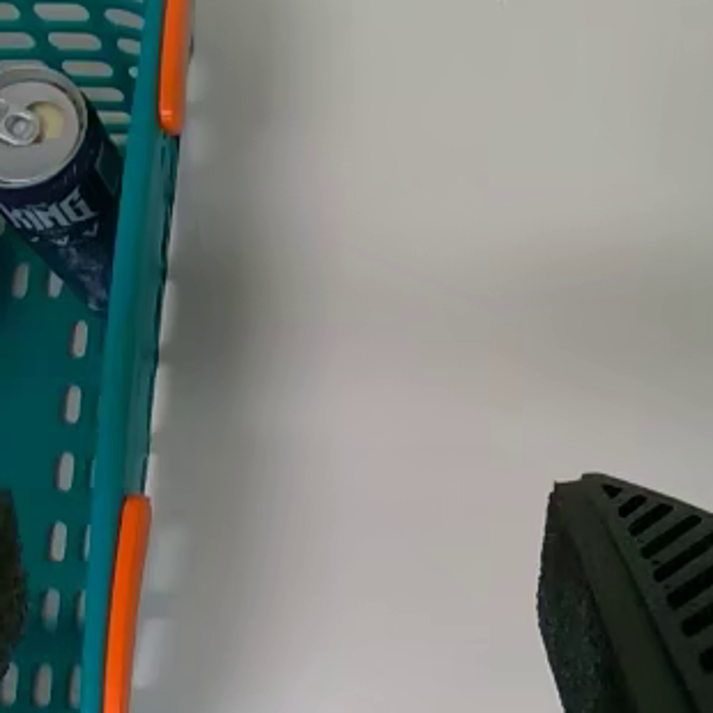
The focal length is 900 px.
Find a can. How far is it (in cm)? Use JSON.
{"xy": [33, 143], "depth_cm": 35.2}
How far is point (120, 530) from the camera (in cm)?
26.0
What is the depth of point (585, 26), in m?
0.365
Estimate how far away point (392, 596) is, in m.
0.318
